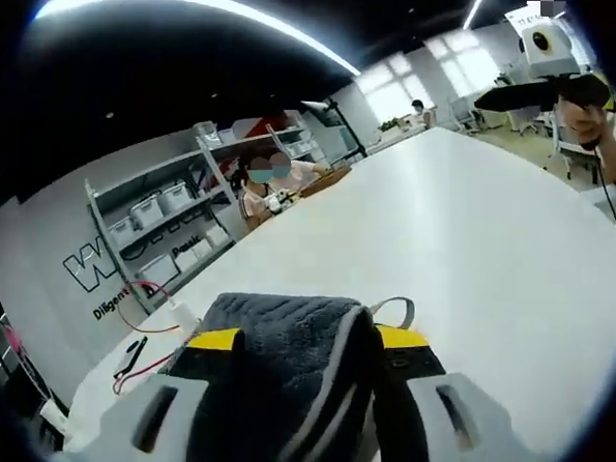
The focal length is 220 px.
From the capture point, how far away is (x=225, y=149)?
272.4 centimetres

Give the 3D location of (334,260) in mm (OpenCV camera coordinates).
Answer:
(41, 45, 329)

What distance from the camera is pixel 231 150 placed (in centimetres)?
293.7

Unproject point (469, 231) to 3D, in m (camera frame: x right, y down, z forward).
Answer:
(0.181, 0.000, 0.197)

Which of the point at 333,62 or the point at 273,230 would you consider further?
the point at 333,62

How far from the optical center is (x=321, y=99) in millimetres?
5293

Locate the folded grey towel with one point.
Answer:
(280,322)

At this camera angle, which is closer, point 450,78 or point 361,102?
point 450,78

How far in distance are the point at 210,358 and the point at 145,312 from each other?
2577 millimetres

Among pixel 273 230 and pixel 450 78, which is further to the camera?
pixel 450 78

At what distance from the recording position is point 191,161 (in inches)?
93.65

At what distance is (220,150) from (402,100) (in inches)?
179.15

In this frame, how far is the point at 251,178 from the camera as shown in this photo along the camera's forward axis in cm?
146.9

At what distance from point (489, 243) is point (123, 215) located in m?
2.83

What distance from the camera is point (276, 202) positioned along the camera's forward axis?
130.9 cm

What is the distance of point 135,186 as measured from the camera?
179.1 centimetres

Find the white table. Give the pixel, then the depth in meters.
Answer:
[466,255], 0.171 meters

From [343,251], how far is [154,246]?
2.56 metres

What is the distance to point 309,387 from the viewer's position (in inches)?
3.37

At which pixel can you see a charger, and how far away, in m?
[183, 317], 0.325 m
